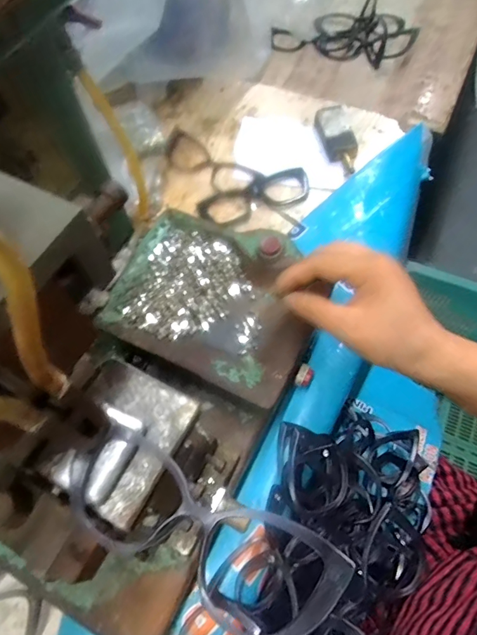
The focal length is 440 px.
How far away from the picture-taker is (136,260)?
0.45 m

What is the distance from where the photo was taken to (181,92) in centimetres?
73.1

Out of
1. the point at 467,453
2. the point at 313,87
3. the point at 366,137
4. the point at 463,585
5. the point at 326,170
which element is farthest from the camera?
the point at 313,87

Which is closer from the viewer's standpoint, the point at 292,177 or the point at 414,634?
the point at 414,634

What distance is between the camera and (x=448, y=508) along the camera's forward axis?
473 mm

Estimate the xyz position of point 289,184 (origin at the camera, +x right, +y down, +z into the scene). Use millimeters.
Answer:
(73, -191, 630)

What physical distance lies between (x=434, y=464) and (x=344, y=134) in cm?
47.8

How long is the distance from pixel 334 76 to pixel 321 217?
0.46m

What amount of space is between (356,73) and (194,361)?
2.404 ft

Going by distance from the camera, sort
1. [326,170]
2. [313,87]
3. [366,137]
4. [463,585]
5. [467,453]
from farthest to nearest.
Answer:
[313,87] > [366,137] > [326,170] > [467,453] > [463,585]

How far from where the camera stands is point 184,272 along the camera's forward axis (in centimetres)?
44.7

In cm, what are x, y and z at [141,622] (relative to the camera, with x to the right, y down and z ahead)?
(-7.2, 22.7, 32.5)

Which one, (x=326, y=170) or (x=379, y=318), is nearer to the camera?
(x=379, y=318)

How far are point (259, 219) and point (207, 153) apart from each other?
153 mm

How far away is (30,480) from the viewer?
23.9 cm

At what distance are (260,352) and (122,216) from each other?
0.20m

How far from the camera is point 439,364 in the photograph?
31.5 centimetres

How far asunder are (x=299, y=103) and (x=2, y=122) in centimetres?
58.9

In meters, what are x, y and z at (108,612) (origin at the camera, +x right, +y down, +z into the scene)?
(-0.099, 0.225, 0.333)

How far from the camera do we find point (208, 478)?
349 millimetres

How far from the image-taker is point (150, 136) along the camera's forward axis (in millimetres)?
647

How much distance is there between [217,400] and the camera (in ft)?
1.32

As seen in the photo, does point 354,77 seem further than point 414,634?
Yes
